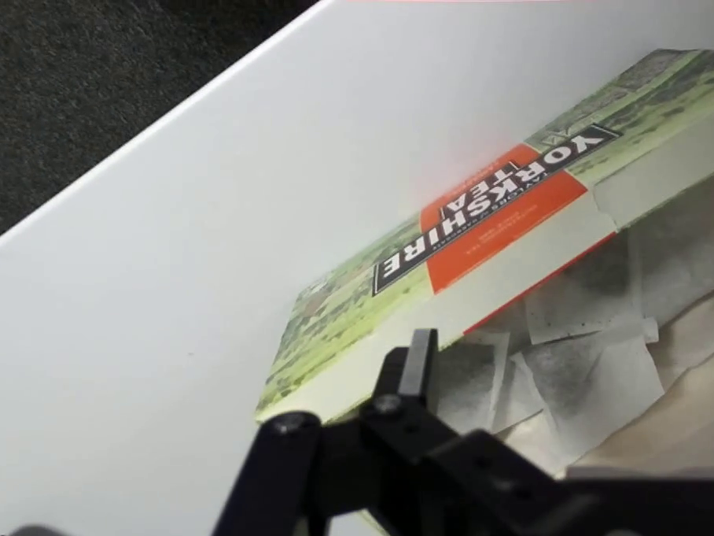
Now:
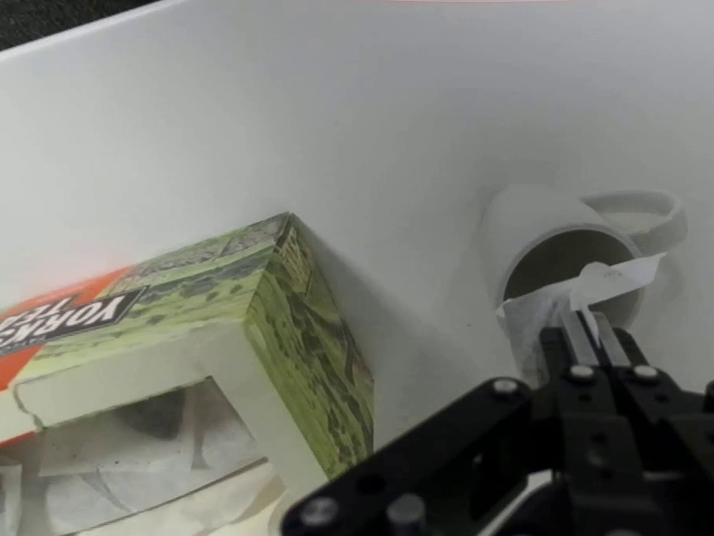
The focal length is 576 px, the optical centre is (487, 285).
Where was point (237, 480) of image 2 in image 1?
[685, 319]
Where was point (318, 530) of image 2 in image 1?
on the gripper
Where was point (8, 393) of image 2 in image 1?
[589, 195]
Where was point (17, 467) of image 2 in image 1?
[508, 331]
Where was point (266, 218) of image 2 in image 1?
[637, 62]
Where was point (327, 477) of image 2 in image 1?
out of view
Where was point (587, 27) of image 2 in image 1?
out of view
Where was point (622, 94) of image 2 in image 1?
out of view
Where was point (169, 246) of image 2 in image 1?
[551, 115]
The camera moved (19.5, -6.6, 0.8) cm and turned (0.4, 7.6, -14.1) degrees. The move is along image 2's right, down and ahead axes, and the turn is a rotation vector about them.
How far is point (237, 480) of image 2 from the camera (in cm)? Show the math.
Match in image 1: (685, 319)
Lens distortion: small
With the camera's turn undone = (685, 319) rotated by (-0.4, -7.6, 14.1) degrees = (590, 358)
Shift in x = 590 - 237 = 353 px
Pixels from centre = 590 - 487 = 103 px
Depth = (focal length * move right - pixels from centre * move ahead) / shift = (576 * 19.5 - 103 * 0.8) / 353 = (11232 - 82.4) / 353 = 11149.6 / 353 = 31.6 cm
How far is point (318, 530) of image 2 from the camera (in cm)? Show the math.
Match in image 1: it moves with the camera, so can't triangulate
Depth: about 8.2 cm
